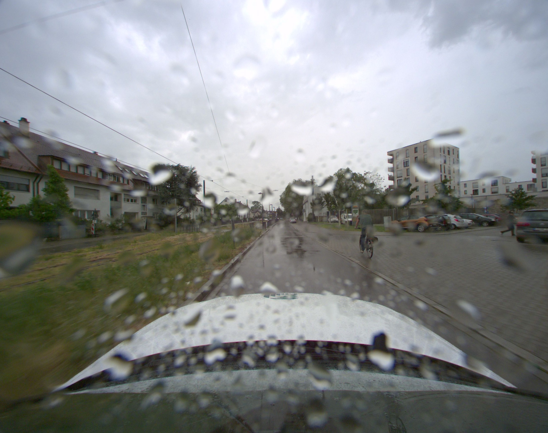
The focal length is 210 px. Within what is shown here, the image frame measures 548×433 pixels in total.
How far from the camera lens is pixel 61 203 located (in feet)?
63.0

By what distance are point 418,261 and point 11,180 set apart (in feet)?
104

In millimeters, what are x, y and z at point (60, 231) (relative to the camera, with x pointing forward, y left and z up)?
(18377, 19467, -1464)

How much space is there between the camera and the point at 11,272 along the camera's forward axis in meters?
6.81

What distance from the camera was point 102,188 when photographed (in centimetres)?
2830

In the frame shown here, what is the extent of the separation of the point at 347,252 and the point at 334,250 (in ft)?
2.23

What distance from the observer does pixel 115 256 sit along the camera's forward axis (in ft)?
30.5

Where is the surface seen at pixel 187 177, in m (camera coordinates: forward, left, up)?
(39.04, 17.20, 7.19)

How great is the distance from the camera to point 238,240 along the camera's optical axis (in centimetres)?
1079

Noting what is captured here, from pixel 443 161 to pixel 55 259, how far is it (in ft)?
253

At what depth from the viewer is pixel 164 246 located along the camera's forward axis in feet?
41.7

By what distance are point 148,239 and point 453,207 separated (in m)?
37.6

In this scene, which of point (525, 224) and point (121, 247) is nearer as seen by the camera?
point (525, 224)

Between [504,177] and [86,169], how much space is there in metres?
122

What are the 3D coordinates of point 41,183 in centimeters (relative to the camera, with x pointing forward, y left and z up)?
(2107, 2429, 322)

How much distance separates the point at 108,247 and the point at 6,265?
4703mm

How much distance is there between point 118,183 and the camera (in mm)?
31418

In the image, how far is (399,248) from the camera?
29.2 feet

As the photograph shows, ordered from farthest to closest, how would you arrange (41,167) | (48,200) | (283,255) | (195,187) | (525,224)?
1. (195,187)
2. (41,167)
3. (48,200)
4. (525,224)
5. (283,255)

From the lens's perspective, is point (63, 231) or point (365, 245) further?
point (63, 231)

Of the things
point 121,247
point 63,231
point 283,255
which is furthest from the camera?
point 63,231

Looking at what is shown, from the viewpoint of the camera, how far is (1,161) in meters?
18.1
